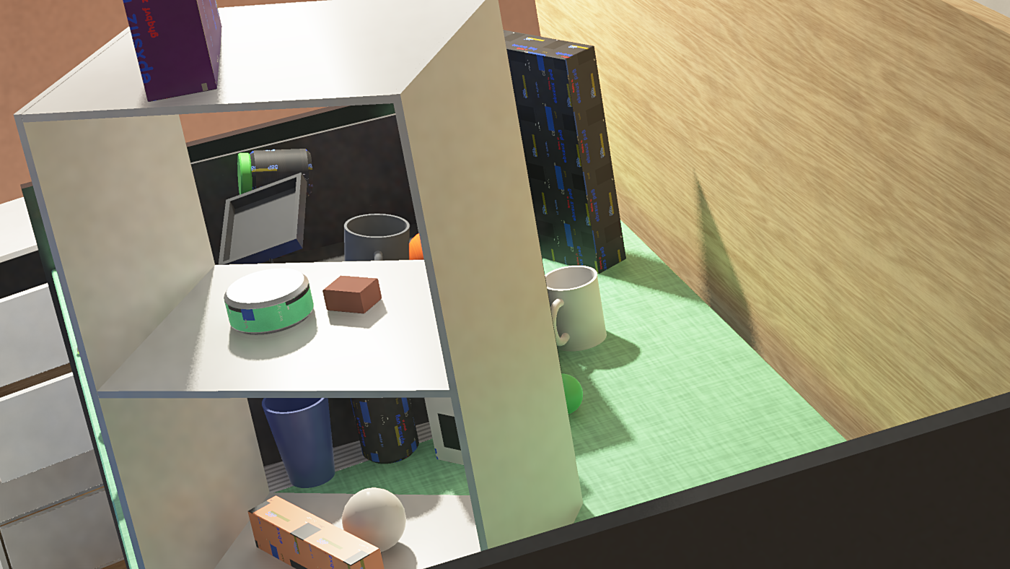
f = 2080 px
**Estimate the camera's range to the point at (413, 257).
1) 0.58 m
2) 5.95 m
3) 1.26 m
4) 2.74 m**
4

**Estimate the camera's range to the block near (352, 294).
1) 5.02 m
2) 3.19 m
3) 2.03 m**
3

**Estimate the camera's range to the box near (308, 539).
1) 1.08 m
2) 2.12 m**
2

